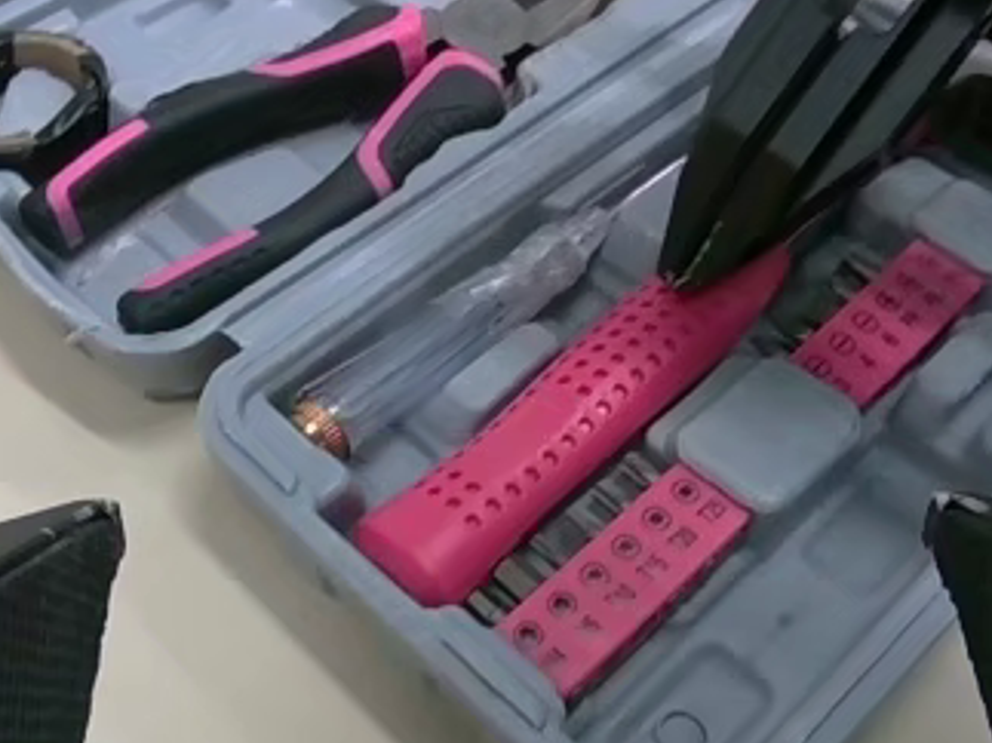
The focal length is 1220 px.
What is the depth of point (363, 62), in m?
0.274
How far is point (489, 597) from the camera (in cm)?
19.9
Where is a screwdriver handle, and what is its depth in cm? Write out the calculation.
Position in the image: (354, 66)
Opposite edges: (23, 219), (425, 27)
Span in the image = √((425 - 23)² + (219 - 27)²) = 445 px
Physical span ≈ 10.0 cm
Depth = focal length · physical span / span in the image = 1220 · 10.0 / 445 = 27.4 cm
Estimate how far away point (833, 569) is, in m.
0.205
